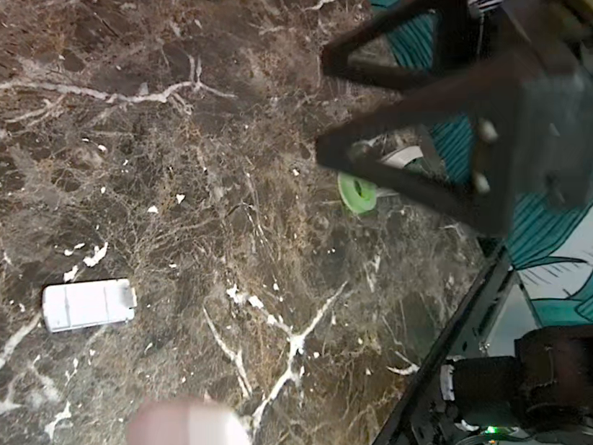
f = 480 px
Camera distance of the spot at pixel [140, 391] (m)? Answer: About 0.29 meters
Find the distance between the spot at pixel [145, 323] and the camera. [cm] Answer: About 31 centimeters
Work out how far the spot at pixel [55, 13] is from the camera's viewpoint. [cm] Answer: About 31 centimeters
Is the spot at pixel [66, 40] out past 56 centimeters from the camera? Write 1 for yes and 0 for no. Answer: 0
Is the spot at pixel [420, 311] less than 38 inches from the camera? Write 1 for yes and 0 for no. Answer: 1
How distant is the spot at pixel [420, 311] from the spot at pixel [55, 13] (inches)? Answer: About 18 inches
